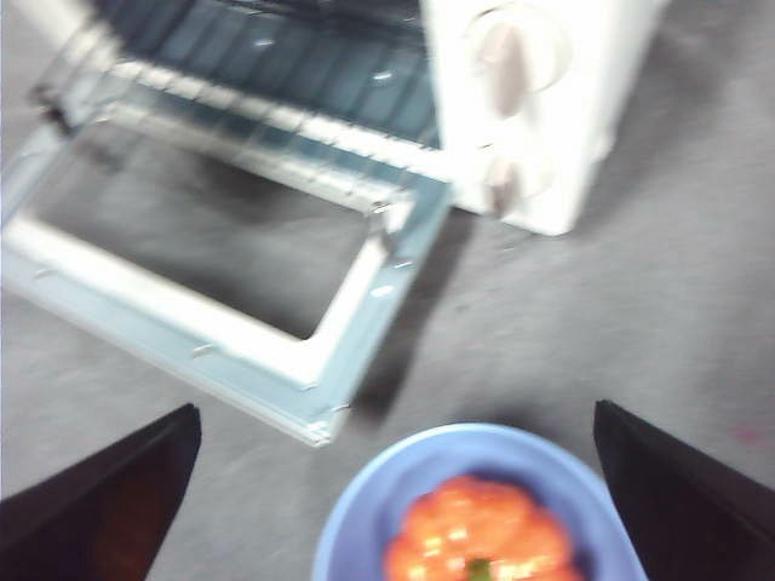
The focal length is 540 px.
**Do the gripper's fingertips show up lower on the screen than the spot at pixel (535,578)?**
No.

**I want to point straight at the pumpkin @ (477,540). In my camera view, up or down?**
Down.

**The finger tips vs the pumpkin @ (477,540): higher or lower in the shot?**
Higher.

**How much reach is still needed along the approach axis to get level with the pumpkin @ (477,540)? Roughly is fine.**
About 68 millimeters.

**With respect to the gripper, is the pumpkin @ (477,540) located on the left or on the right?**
Right.

